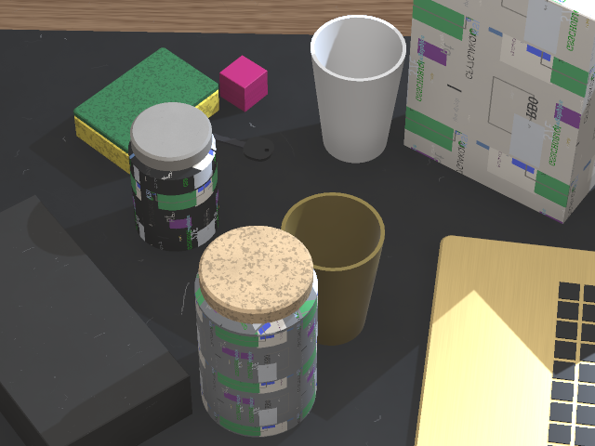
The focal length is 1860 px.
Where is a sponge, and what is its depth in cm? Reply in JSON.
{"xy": [138, 94], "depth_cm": 153.2}
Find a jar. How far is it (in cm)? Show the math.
Position in the image: (174, 177)
Edge pixels: (170, 102), (177, 251)
Apparent size = sqrt((177 - 170)^2 + (251 - 102)^2) = 149 px
Actual size ≈ 11.9 cm
Distance from the camera = focal length * actual size / apparent size = 1860 * 11.9 / 149 = 148.6 cm
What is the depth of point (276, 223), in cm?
148.1
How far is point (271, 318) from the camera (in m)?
1.242
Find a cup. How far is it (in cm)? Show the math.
Position in the image: (357, 100)
Edge pixels: (358, 15), (358, 162)
Apparent size = 162 - 15 = 147 px
Actual size ≈ 12.1 cm
Distance from the camera = focal length * actual size / apparent size = 1860 * 12.1 / 147 = 153.1 cm
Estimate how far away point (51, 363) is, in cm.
132.9
